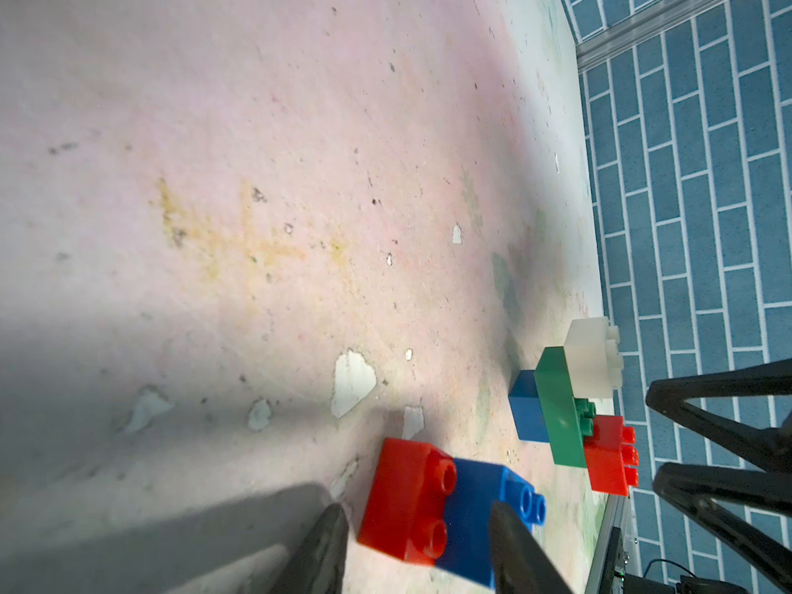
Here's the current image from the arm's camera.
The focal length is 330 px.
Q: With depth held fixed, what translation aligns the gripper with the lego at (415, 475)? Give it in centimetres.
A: 0.0 cm left / 0.5 cm up
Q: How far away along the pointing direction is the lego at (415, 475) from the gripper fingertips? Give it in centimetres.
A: 0.6 cm
